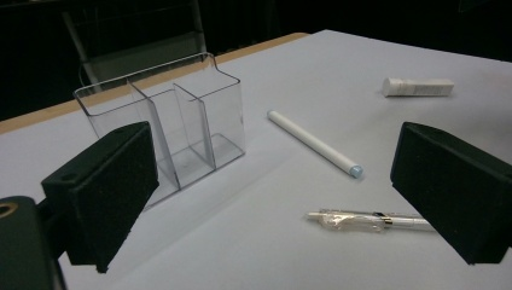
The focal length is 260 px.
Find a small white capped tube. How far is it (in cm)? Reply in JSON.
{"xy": [418, 86], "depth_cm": 36.4}
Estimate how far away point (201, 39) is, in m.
1.868
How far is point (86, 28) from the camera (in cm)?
154.9
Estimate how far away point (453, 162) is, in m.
0.067
